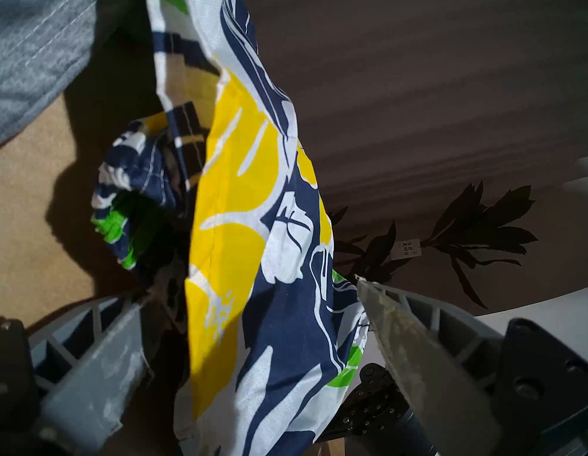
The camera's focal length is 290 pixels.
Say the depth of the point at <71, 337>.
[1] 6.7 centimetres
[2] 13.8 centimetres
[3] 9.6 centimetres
[1] 6.7 centimetres
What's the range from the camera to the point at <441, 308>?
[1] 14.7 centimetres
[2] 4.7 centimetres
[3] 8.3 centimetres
[3] 8.3 centimetres
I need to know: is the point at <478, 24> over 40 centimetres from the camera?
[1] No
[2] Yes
[2] Yes
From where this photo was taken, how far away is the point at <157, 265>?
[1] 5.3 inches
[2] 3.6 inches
[2] 3.6 inches
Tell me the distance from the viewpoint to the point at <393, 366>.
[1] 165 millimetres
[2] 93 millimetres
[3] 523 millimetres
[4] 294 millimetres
[2] 93 millimetres
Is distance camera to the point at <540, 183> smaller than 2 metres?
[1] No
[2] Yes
[2] Yes
